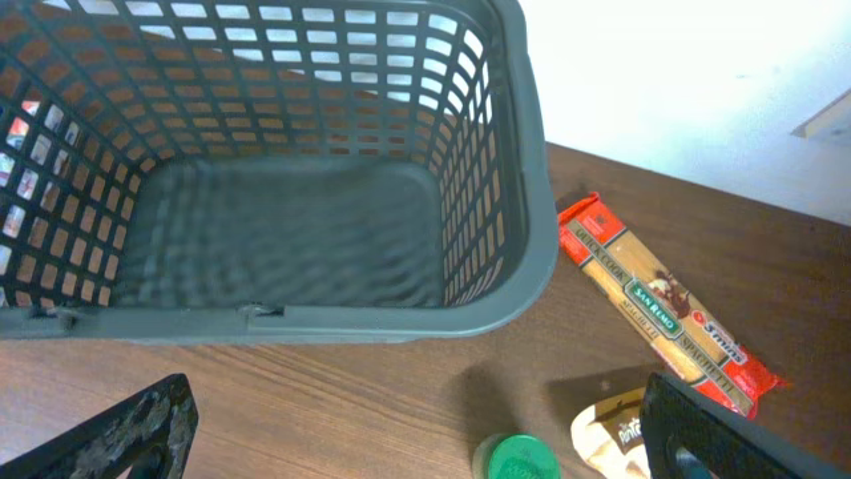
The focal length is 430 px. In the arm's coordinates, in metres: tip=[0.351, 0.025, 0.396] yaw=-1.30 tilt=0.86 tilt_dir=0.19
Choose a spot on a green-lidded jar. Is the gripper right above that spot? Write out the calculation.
Green-lidded jar: pixel (515, 457)
Going straight down, the gripper lands at: (390, 425)
Gap right in the image: about 0.111 m
Gap up in the image: about -0.027 m
Image right, in the arm's axes = (cos(yaw), sin(yaw)) = (cos(-1.30), sin(-1.30)) = (0.267, -0.964)
Image up, in the arm's axes = (-sin(yaw), cos(yaw)) = (0.964, 0.267)
Move = gap right * image right + gap up * image up = 0.111 * (0.267, -0.964) + (-0.027) * (0.964, 0.267) = (0.004, -0.114) m
New position = tip + move = (0.351, 0.025) + (0.004, -0.114) = (0.355, -0.089) m
Length of the move = sqrt(0.004^2 + (-0.114)^2) = 0.114 m
Lined up (within 0.02 m)? 0.114 >= 0.02, so no
